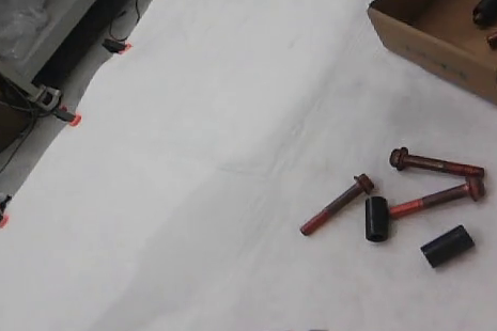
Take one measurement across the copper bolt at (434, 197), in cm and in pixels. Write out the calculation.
Actual span ≈ 6.9 cm
Opposite edges: (391, 207), (483, 187)
Span in pixels = √((483 - 391)² + (207 - 187)²) = 94 px
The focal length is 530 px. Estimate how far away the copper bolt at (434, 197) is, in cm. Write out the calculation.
Depth = focal length × actual span / span in pixels = 530 × 6.9 / 94 = 38.9 cm
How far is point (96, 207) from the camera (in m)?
0.612
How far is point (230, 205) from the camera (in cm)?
50.6
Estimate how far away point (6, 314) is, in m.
0.604
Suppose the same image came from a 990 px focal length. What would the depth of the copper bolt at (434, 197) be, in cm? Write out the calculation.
Depth = focal length × actual span / span in pixels = 990 × 6.9 / 94 = 72.7 cm
